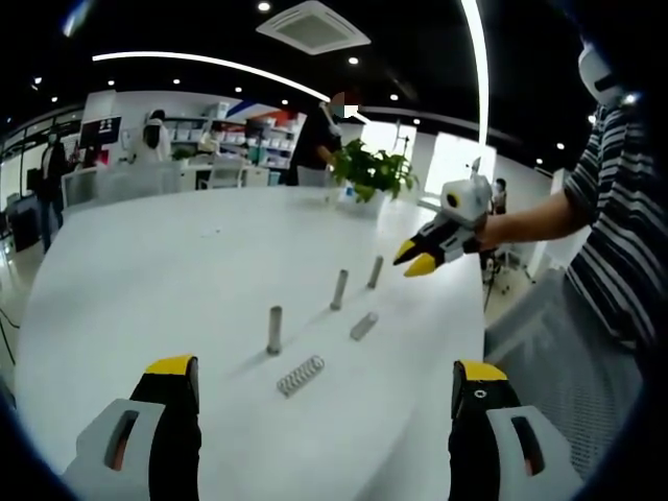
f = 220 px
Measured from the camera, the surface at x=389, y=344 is 25.6 centimeters away.
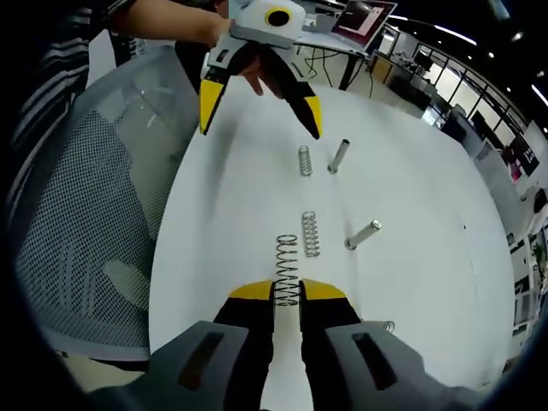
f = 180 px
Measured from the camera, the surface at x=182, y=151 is 27.3 centimeters away.
